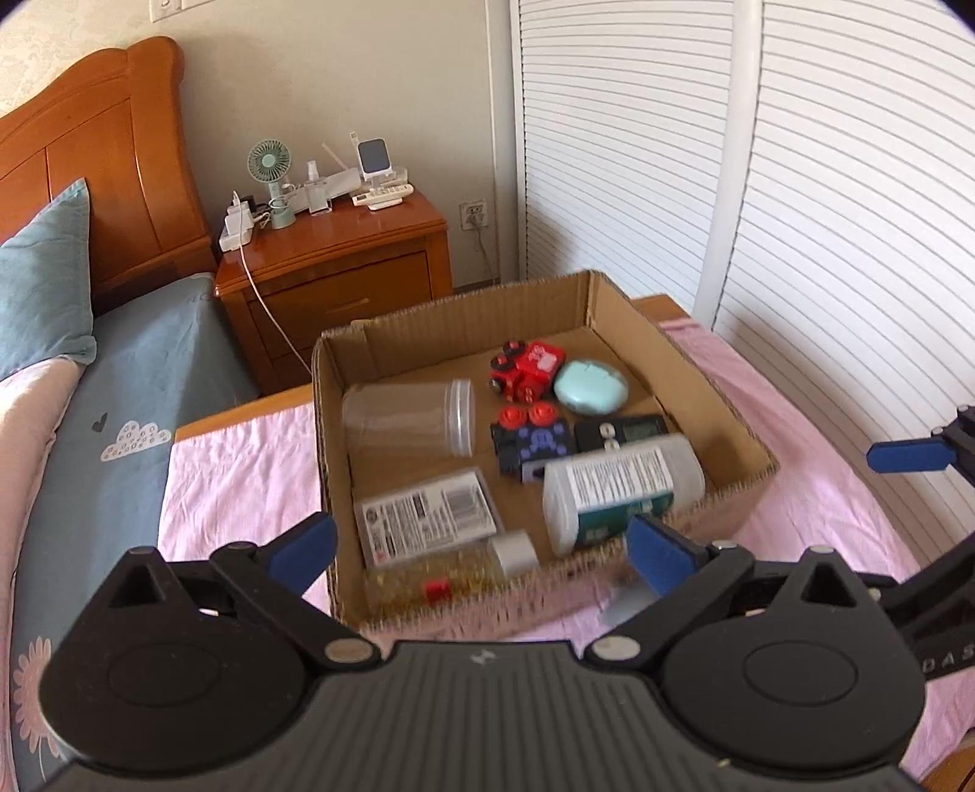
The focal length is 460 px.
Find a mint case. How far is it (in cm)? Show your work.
Position in the image: (592, 384)
Edge pixels: (553, 385), (628, 390)
Apparent size = sqrt((628 - 553)**2 + (390 - 385)**2) = 75 px
Actual size ~ 5.8 cm
Distance from the camera = focal length * actual size / apparent size = 460 * 5.8 / 75 = 35.6 cm
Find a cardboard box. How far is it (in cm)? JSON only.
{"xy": [610, 317], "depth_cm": 38.8}
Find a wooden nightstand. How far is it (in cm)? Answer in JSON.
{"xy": [342, 268], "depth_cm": 83.1}
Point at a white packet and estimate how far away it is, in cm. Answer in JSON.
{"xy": [427, 515], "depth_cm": 27.8}
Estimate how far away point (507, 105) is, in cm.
105.4
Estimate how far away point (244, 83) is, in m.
0.78
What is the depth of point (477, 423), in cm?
35.1
